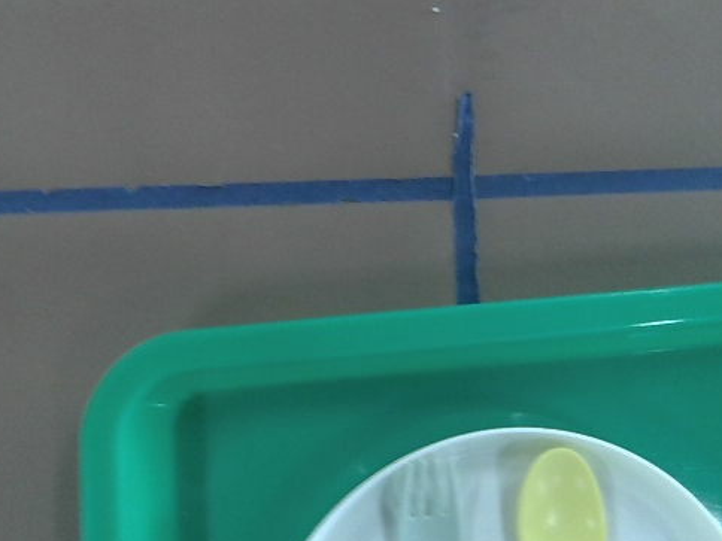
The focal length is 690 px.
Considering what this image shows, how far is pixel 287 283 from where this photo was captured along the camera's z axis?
27.7 centimetres

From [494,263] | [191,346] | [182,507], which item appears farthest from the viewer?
[494,263]

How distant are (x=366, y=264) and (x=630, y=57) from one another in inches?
5.55

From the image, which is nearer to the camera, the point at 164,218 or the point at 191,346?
the point at 191,346

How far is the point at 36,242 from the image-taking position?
0.904 ft

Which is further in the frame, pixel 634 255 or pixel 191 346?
pixel 634 255

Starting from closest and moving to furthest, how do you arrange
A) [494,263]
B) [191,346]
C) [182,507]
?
1. [191,346]
2. [182,507]
3. [494,263]

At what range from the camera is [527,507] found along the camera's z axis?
0.858 feet

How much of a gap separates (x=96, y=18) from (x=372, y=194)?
0.442ft

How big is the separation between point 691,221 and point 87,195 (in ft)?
0.813

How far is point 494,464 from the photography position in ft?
0.866

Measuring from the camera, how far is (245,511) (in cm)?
26.2

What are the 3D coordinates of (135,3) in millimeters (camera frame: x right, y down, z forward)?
(-93, -110, 283)

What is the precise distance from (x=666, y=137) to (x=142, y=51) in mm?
220

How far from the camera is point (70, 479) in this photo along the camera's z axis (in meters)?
0.273

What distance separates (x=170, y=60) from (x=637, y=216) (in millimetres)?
203

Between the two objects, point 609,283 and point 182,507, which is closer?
point 182,507

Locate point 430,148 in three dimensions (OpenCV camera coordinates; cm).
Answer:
(2.8, -5.0, 28.2)

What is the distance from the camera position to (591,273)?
0.284m

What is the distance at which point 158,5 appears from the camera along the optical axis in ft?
0.930

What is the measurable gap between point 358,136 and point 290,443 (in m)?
0.124

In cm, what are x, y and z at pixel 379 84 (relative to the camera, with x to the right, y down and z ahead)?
(0.8, -7.7, 28.3)

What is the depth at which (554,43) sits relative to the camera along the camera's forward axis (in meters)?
0.287
